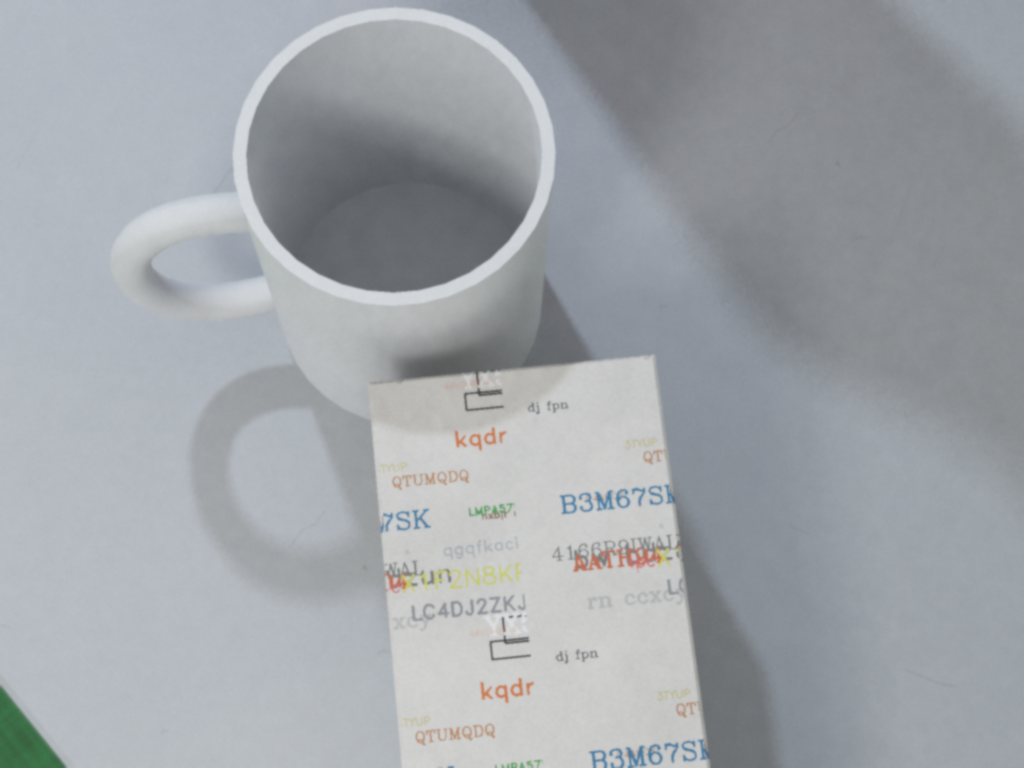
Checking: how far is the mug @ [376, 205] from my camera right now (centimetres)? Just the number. 53.1
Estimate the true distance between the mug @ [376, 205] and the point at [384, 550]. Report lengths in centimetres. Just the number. 13.6
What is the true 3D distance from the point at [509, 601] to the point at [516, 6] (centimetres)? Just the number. 20.7
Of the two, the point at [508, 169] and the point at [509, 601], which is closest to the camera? point at [509, 601]
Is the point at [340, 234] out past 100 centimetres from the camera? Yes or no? no
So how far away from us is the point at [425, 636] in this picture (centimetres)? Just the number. 42.3
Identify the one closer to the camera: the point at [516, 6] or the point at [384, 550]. point at [384, 550]
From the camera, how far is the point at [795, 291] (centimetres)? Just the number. 53.0
